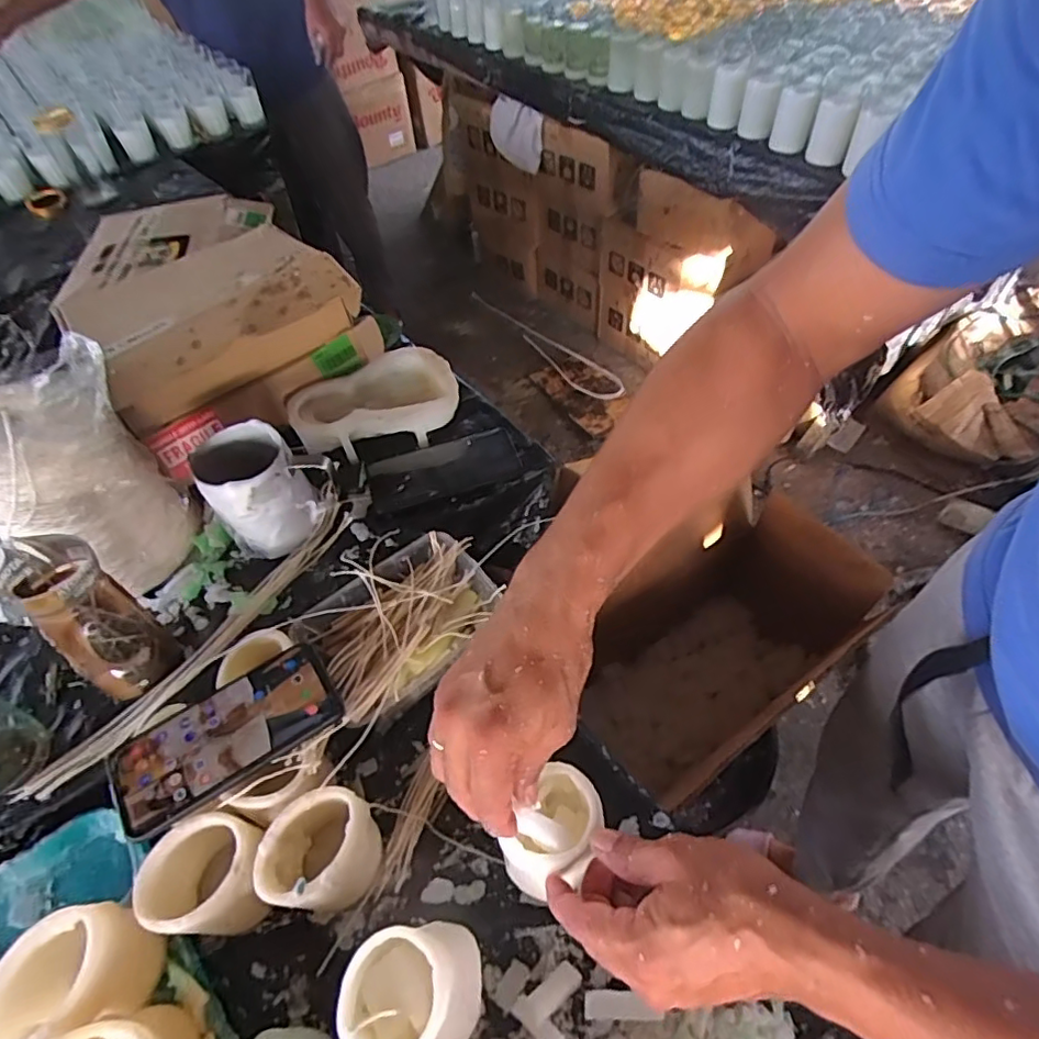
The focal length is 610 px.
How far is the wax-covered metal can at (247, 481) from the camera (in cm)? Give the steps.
Opposite edges: (218, 432), (297, 549)
Actual size ≈ 13.3 cm
Size in pixels = √((297 − 218)² + (549 − 432)²) = 141 px
Depth = focal length × actual size / size in pixels = 610 × 13.3 / 141 = 57.5 cm
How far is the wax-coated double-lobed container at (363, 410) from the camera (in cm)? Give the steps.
Opposite edges: (302, 445), (455, 376)
Actual size ≈ 19.0 cm
Size in pixels = √((455 − 302)² + (445 − 376)²) = 168 px
Depth = focal length × actual size / size in pixels = 610 × 19.0 / 168 = 69.0 cm
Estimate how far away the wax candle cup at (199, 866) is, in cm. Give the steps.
Opposite edges: (132, 906), (269, 906)
Actual size ≈ 9.7 cm
Size in pixels = 269 − 132 = 137 px
Depth = focal length × actual size / size in pixels = 610 × 9.7 / 137 = 43.2 cm
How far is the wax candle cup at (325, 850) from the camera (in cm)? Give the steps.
Opposite edges: (256, 852), (383, 852)
Actual size ≈ 9.2 cm
Size in pixels = 383 − 256 = 127 px
Depth = focal length × actual size / size in pixels = 610 × 9.2 / 127 = 44.2 cm
